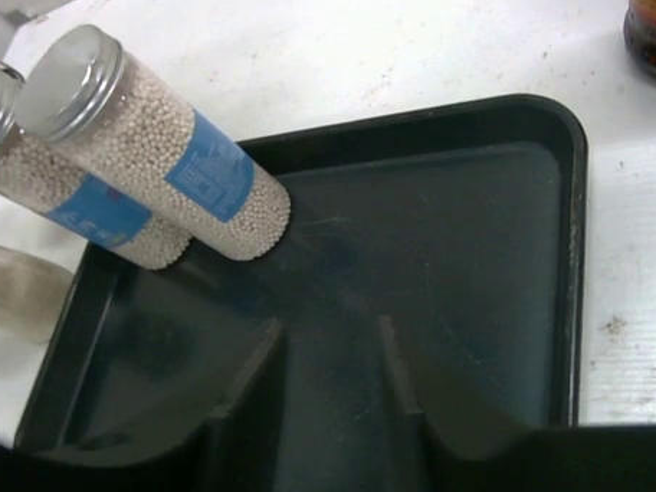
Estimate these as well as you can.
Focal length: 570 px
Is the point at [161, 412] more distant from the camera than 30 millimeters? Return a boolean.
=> true
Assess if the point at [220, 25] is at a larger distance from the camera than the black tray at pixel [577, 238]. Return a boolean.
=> true
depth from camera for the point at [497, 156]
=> roughly 298 millimeters
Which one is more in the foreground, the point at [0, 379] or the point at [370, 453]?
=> the point at [370, 453]
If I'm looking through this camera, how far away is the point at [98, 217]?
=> roughly 344 millimeters
